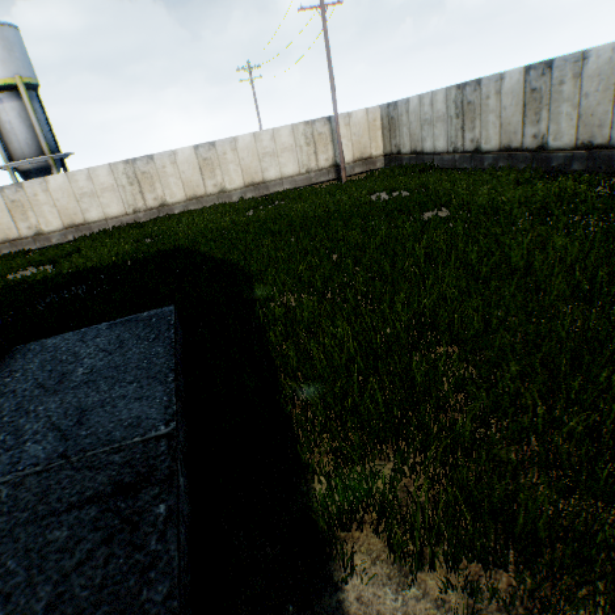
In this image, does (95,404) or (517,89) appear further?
(517,89)

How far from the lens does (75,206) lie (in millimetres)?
24044

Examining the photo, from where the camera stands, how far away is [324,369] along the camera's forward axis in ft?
18.3

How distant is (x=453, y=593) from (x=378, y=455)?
56.5 inches

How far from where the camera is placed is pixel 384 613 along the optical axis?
294cm

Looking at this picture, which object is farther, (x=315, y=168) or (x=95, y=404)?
(x=315, y=168)

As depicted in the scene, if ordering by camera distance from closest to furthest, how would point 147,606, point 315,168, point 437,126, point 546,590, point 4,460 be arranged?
point 147,606 → point 546,590 → point 4,460 → point 437,126 → point 315,168

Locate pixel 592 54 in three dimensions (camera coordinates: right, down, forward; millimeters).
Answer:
(8751, -7775, 14181)

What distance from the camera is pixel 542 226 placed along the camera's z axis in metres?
9.69

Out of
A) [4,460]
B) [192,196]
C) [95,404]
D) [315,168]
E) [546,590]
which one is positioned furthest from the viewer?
[315,168]

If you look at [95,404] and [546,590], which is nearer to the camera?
[546,590]

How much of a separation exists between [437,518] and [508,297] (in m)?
4.57

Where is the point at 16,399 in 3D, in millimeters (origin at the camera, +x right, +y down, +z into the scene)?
(-4054, 1282, 5505)

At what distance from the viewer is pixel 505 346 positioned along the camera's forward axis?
5717 millimetres

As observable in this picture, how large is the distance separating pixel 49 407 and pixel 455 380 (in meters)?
5.13

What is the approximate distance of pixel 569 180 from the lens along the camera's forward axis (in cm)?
1225

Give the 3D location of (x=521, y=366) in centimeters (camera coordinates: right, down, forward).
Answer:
(250, 72, 510)

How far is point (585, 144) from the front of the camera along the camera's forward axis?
15.1 meters

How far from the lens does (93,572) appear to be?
9.21ft

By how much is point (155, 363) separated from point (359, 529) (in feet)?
11.9

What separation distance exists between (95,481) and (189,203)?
79.1 ft

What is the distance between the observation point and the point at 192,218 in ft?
67.2

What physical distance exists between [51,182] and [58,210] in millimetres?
1504
